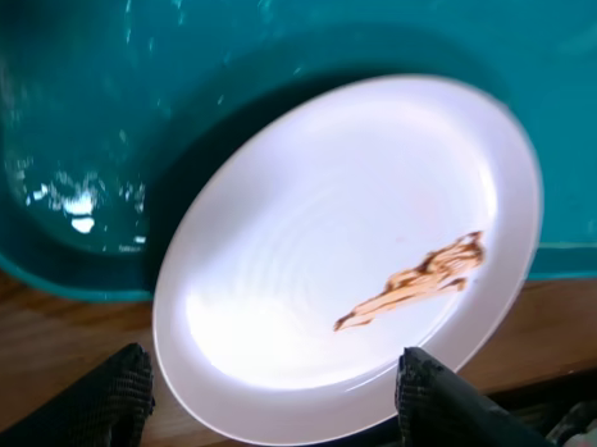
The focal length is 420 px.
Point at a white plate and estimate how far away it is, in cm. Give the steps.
Pixel: (391, 169)
Edge pixels: (169, 386), (523, 132)
Size in pixels = √((523 − 169)² + (386 − 132)²) = 436 px
Physical size ≈ 20.1 cm
Distance from the camera = focal length × physical size ÷ size in pixels = 420 × 20.1 ÷ 436 = 19.4 cm
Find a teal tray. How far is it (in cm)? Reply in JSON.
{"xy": [106, 86], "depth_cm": 13.8}
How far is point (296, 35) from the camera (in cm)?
14.7
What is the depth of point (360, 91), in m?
0.16
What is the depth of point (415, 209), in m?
0.21
